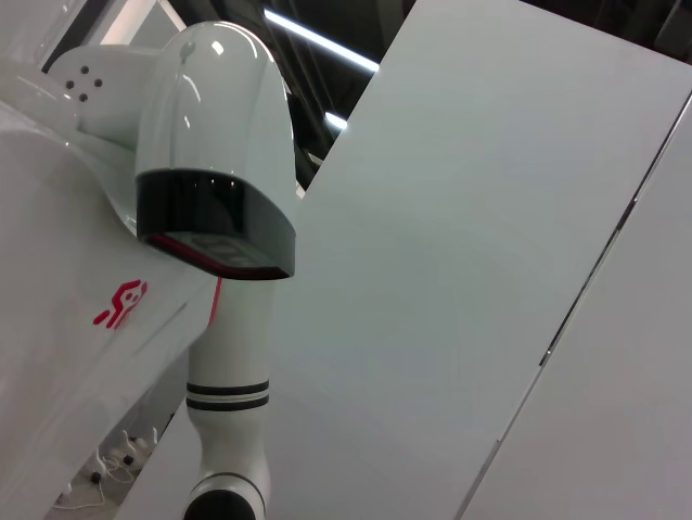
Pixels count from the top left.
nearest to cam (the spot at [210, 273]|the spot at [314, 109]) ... The spot at [210, 273].
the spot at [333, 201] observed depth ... 928 mm.
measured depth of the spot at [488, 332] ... 854 mm.
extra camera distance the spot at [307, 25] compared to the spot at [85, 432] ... 4729 mm.
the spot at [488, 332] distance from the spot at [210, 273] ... 554 mm.
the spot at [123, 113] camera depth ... 314 mm.
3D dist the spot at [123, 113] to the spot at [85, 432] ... 192 mm.
